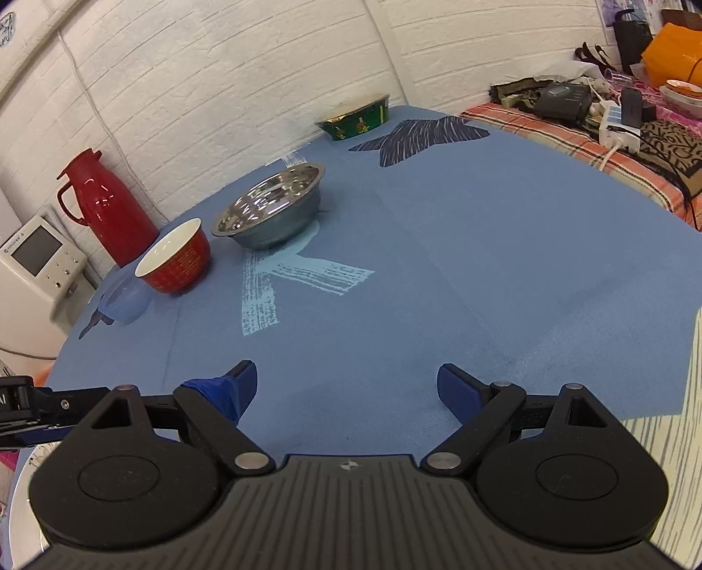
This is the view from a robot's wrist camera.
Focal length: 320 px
(1) what depth is pixel (393, 61) at
Solution: Approximately 63 centimetres
(2) How far away does pixel (413, 194) sit from the point where this was shot?
Solution: Approximately 32 centimetres
(3) How far into the scene is pixel (336, 238), counting from the camera?
Solution: Approximately 31 centimetres
(4) Tell me the distance from the viewpoint to pixel (462, 476).
Solution: Approximately 5 centimetres
(5) Is pixel (121, 273) more in the foreground than pixel (185, 530)? Answer yes or no.
Solution: No
(6) Please report the distance between the lens and pixel (343, 80).
Solution: Approximately 64 centimetres
(7) I'm wondering how far pixel (121, 273) is from pixel (393, 61).
Solution: Approximately 80 centimetres
